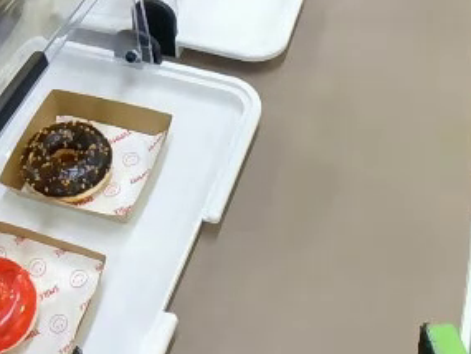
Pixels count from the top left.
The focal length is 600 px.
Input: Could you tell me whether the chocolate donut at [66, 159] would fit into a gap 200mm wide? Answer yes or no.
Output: Yes
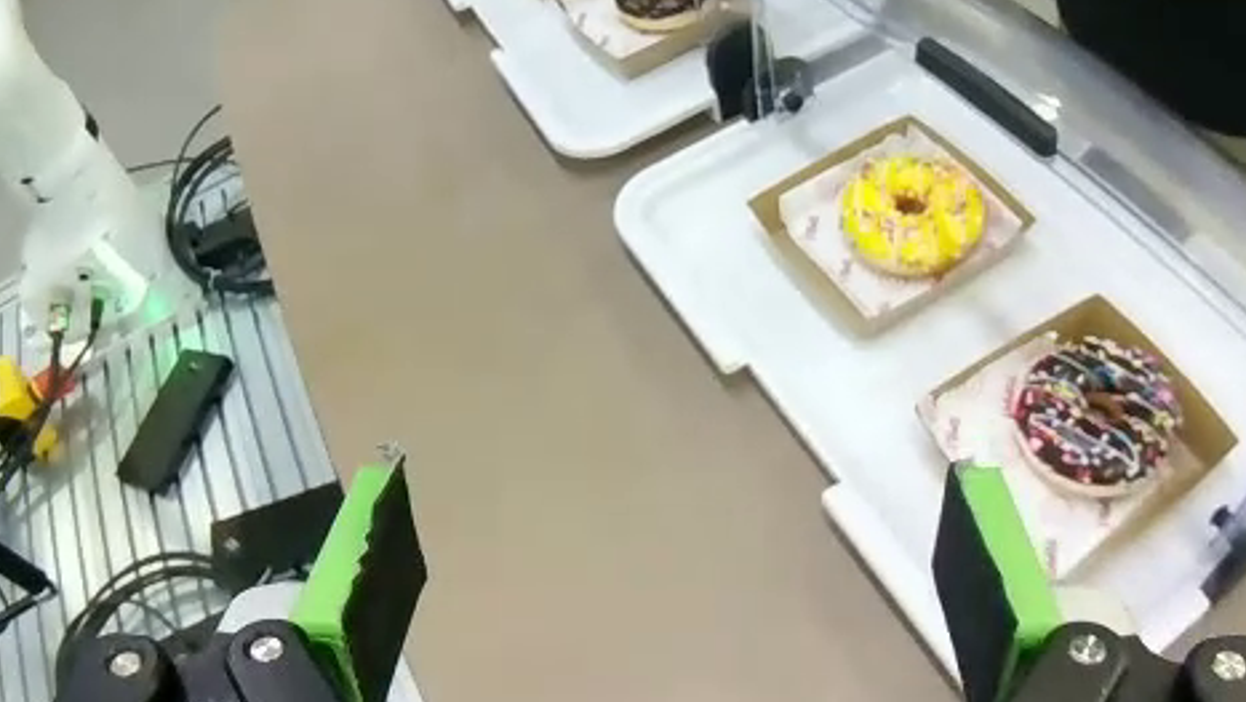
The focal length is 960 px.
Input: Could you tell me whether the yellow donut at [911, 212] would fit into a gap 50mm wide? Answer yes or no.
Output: No
